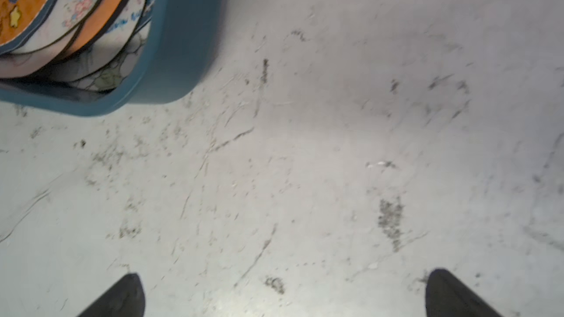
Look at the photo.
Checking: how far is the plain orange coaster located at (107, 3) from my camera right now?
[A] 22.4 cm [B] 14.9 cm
A

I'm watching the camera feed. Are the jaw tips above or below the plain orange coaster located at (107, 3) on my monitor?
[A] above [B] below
B

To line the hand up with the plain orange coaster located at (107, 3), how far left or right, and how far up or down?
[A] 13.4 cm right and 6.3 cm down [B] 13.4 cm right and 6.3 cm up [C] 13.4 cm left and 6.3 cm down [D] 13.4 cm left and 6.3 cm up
D

